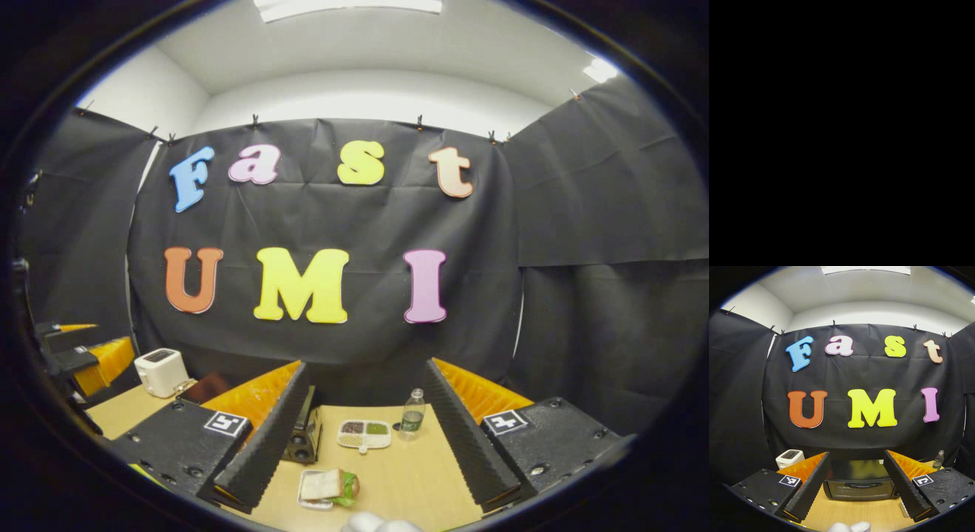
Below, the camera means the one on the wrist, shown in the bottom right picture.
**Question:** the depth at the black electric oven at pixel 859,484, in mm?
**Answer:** 298

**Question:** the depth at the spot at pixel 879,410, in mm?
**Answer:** 750

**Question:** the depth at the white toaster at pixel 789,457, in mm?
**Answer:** 533

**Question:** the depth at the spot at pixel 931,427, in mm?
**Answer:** 649

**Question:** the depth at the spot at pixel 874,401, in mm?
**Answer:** 777

